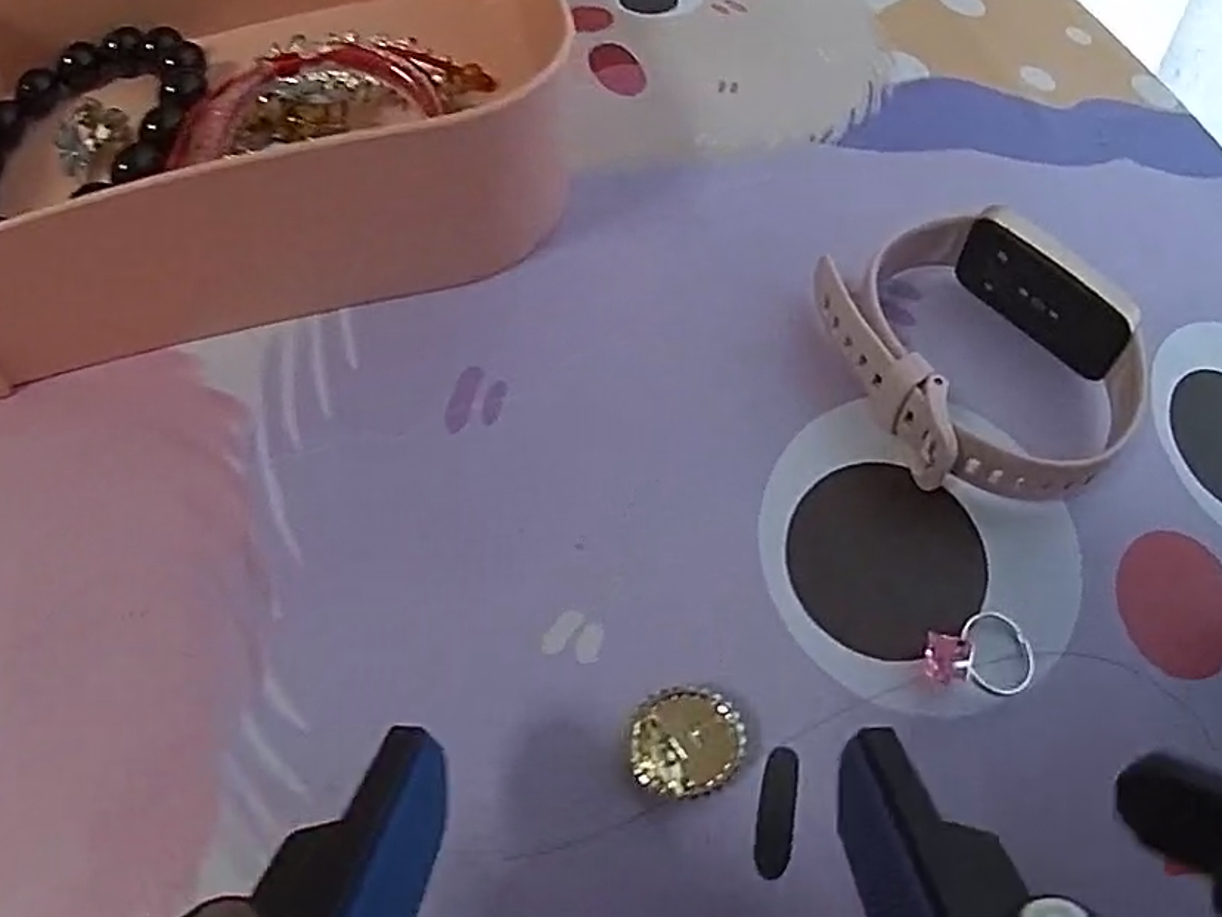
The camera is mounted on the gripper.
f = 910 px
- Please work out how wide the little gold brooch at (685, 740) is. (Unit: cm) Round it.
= 2
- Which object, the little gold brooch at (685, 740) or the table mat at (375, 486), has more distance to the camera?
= table mat
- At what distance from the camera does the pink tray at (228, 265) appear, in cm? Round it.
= 17
